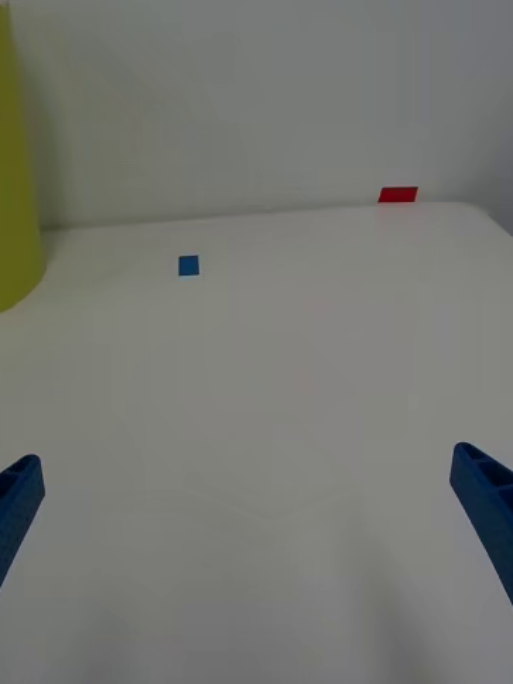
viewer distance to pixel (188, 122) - 0.557 m
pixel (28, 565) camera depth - 0.289 m
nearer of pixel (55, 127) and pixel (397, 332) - Pixel (397, 332)
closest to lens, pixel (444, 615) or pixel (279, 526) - Pixel (444, 615)
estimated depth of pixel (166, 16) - 0.492 m
